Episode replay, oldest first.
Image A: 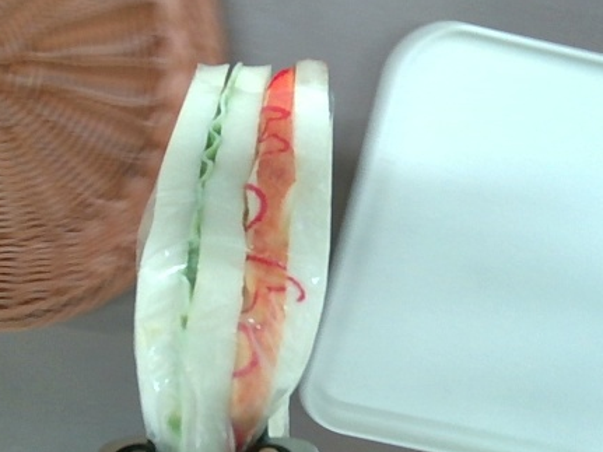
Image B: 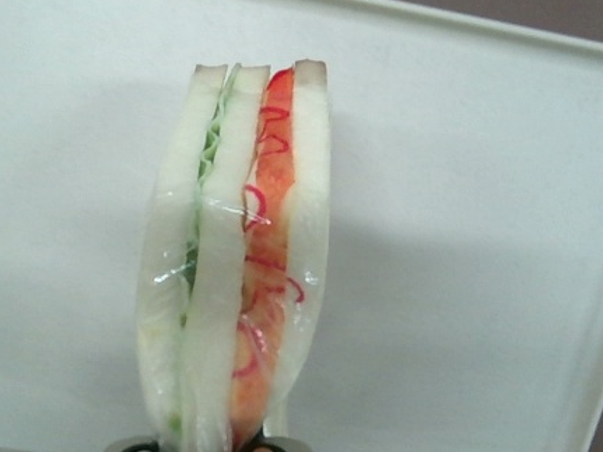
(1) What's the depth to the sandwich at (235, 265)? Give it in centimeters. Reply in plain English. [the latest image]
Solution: The camera is 12.9 cm from the sandwich at (235, 265).
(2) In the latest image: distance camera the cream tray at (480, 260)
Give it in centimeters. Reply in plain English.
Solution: Approximately 27.4 cm.
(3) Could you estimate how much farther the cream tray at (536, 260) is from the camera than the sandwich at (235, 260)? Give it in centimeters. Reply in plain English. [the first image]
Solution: It's 21.1 cm farther away.
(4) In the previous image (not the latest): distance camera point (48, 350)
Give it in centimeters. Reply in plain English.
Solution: Looks like 36.2 cm.
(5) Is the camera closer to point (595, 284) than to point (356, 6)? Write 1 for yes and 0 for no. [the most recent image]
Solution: 0
